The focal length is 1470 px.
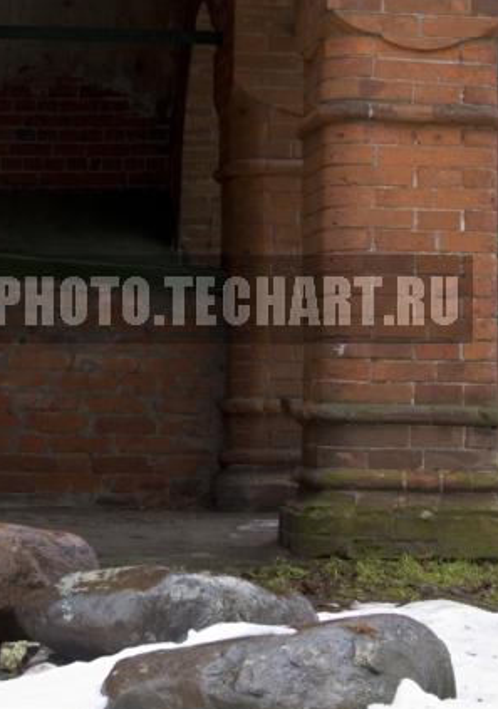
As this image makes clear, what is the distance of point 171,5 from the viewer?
13.3 m

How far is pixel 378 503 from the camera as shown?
23.4 ft

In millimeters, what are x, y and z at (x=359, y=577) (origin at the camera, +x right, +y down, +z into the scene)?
(503, 1013, 6751)

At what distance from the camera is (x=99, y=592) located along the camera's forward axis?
5.03 m

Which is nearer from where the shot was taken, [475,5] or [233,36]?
[475,5]

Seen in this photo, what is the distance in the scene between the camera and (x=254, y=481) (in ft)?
32.3

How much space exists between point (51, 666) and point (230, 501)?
4.97m

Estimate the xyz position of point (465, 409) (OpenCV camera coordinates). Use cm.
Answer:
(105, 27, 716)

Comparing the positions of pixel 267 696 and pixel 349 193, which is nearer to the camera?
pixel 267 696

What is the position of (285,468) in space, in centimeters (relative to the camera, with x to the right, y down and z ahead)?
(25, 77, 995)

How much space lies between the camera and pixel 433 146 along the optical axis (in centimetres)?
720

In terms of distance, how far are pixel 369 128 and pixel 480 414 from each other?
4.90 feet

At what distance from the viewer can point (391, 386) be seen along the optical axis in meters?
7.18

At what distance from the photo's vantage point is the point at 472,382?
285 inches

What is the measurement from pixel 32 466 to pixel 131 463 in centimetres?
67

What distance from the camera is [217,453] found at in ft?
33.4

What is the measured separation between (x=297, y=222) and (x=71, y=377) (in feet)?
6.12

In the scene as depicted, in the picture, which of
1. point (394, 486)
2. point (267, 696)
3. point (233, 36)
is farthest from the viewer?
point (233, 36)

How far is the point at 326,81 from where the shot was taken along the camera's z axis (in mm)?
7230

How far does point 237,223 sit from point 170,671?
619 cm

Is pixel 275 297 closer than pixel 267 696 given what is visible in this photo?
No

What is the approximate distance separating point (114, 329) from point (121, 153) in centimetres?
409

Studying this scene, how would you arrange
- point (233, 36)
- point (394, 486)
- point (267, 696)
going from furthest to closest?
1. point (233, 36)
2. point (394, 486)
3. point (267, 696)
